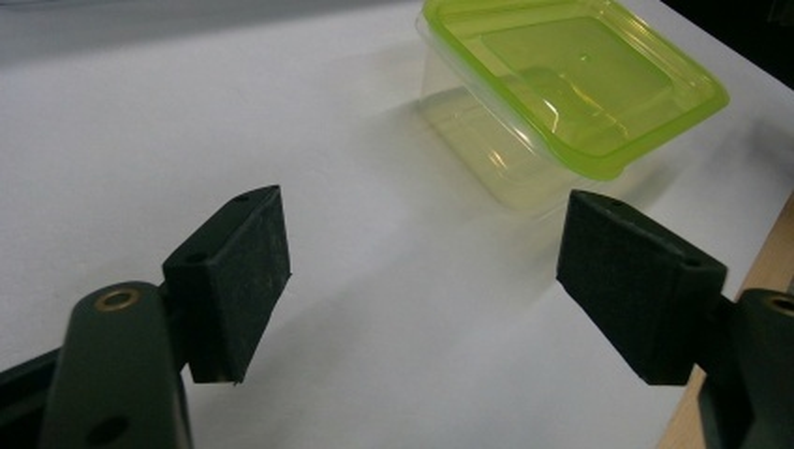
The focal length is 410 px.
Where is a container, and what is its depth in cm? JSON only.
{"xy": [538, 131], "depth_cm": 14.4}
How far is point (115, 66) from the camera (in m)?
0.17
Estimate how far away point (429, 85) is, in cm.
22.3
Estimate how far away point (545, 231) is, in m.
0.19
